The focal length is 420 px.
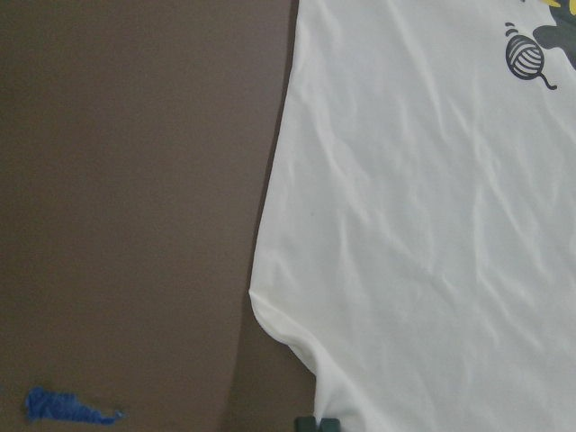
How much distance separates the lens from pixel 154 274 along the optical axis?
0.184 meters

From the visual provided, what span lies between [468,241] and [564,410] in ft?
0.374

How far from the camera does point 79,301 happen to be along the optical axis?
0.173 metres

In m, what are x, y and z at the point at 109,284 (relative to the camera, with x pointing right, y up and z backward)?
(-0.076, -0.028, -0.177)

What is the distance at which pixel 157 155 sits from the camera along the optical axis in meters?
0.193

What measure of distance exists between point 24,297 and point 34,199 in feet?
0.132

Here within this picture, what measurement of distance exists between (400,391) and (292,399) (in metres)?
0.057

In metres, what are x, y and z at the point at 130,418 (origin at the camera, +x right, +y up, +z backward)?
(-0.065, -0.082, -0.172)

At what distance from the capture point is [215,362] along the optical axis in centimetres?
18.6

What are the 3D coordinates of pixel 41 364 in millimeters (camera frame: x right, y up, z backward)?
(-98, -58, -165)

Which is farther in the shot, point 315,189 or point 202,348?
point 315,189

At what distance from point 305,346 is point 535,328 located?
0.147 metres

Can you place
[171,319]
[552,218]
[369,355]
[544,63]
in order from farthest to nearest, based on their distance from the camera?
[544,63] > [552,218] > [369,355] > [171,319]

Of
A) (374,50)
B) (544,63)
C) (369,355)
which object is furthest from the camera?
(544,63)

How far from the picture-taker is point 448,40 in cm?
26.1

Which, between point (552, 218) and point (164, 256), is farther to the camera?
point (552, 218)

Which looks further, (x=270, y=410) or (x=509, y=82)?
(x=509, y=82)

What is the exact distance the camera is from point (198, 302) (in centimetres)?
18.8

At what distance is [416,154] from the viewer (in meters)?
0.239

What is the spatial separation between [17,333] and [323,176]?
15.1 centimetres

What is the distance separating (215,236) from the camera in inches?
7.68

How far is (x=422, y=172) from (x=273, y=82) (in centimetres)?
9.7

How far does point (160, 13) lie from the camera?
0.205m
